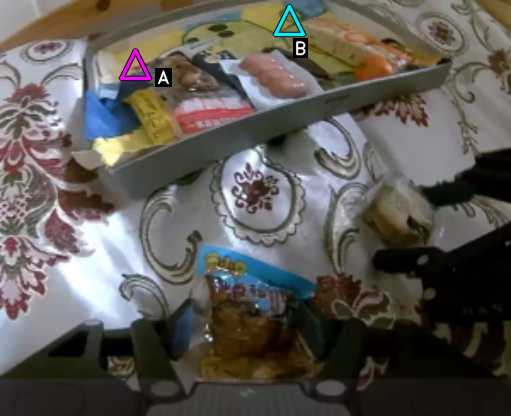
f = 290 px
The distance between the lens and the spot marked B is 13.0 in.
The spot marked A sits 11.0 in from the camera.
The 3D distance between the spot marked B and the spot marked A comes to 8.4 in.
